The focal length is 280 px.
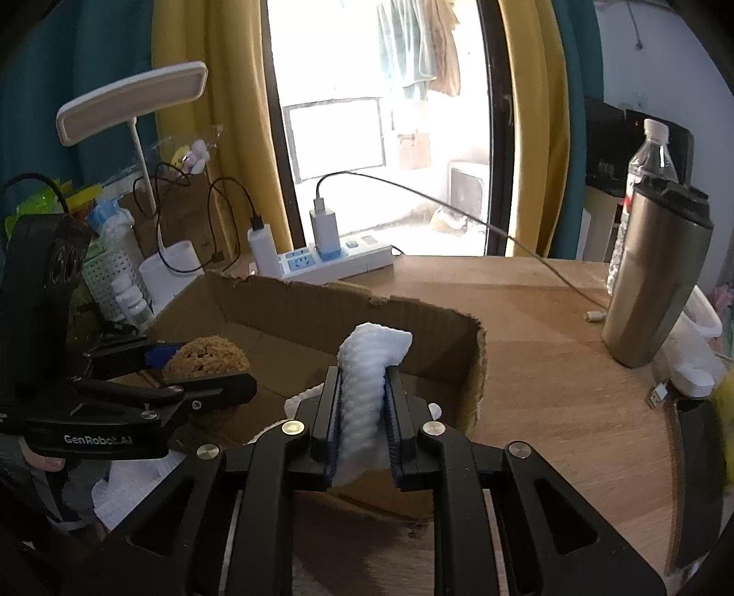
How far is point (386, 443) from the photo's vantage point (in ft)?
0.309

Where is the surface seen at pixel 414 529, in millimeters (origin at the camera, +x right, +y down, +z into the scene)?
(30, 134, 122)

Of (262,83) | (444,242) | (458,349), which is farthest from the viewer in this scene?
(444,242)

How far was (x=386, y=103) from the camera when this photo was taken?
4.293 ft

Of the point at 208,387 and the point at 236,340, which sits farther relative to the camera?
the point at 236,340

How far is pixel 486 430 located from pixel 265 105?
22.35 inches

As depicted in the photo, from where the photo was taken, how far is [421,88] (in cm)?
116.2

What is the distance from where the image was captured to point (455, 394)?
0.192m

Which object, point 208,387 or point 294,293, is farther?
point 294,293

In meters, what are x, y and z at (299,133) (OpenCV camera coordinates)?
(-0.413, -1.087, 1.581)

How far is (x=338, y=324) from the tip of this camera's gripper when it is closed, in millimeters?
94

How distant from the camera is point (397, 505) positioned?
137 millimetres

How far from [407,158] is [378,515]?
1705 mm

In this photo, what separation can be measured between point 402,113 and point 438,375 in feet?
5.148

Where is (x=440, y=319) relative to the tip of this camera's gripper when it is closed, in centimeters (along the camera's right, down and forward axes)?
(4.9, -2.4, 4.9)

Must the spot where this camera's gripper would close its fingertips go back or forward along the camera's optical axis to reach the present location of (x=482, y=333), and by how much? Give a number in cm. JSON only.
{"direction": "forward", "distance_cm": 2.7}

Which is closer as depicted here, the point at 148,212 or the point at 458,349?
the point at 458,349

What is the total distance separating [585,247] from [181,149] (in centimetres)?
128.3

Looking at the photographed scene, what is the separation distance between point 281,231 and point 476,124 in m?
1.251

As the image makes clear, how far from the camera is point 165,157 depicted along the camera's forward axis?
0.322m

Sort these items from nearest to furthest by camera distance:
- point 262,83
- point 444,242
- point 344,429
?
point 344,429, point 262,83, point 444,242

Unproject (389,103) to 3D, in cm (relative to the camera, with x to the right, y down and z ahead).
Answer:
(15.0, -110.2, 130.2)

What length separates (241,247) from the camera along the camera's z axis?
1.486 ft

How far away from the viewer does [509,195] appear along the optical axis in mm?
994

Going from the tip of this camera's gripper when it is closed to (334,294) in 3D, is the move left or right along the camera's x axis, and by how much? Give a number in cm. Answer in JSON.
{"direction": "left", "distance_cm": 2.2}

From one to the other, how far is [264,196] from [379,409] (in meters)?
0.478

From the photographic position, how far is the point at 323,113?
147.8 centimetres
